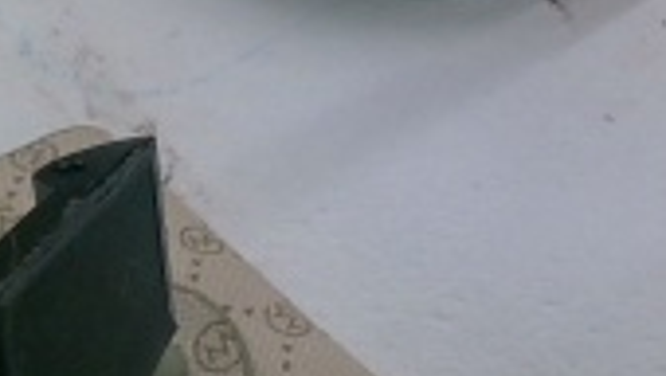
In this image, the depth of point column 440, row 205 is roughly 19 cm.
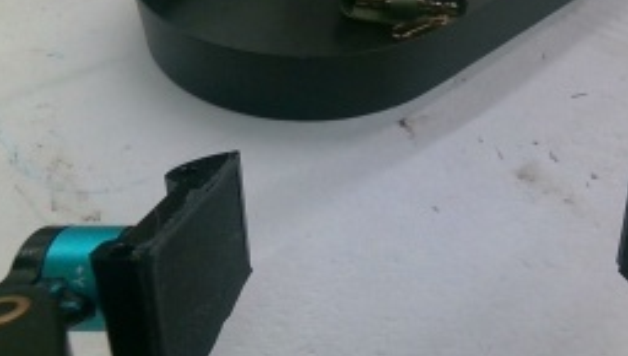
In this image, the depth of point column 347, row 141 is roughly 20 cm.
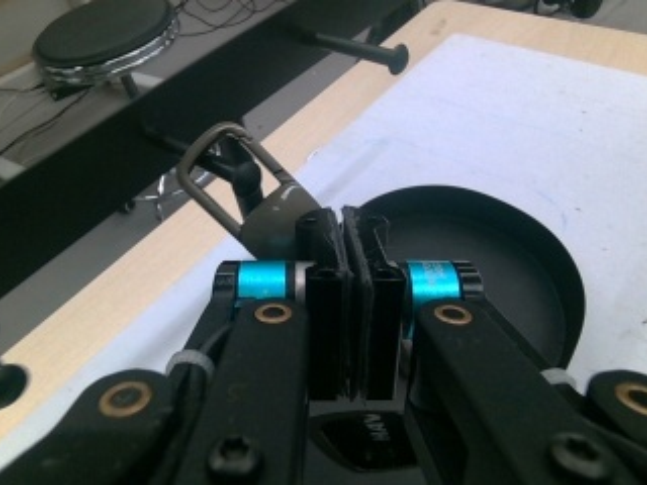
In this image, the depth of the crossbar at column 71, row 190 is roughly 11 cm.
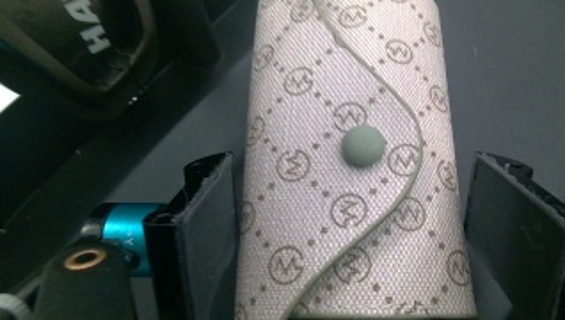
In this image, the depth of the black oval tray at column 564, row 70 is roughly 13 cm.
